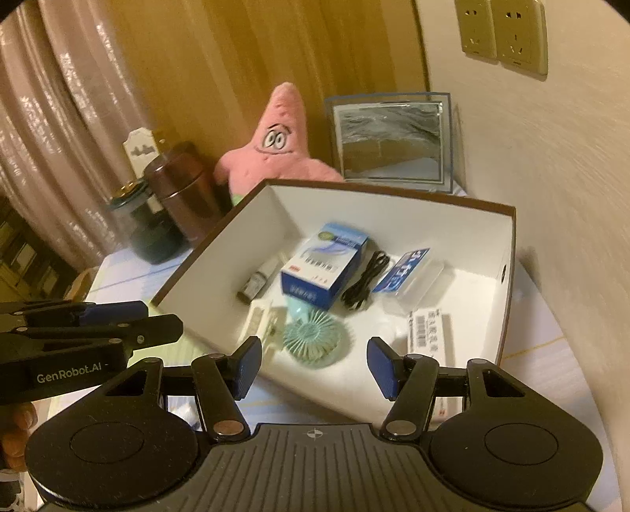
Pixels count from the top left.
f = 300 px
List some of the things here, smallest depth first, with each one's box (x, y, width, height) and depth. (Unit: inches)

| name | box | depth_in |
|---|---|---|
| white open box | [153, 180, 362, 245] | 11.9 |
| blue and white box | [281, 223, 87, 87] | 13.4 |
| black coiled cable | [341, 251, 49, 59] | 14.0 |
| small brown bottle | [237, 256, 42, 49] | 16.5 |
| pink starfish plush toy | [214, 82, 129, 123] | 17.1 |
| glass photo frame | [325, 92, 128, 101] | 17.2 |
| brown cylindrical container | [144, 142, 78, 105] | 17.5 |
| dark glass jar | [109, 178, 76, 86] | 20.3 |

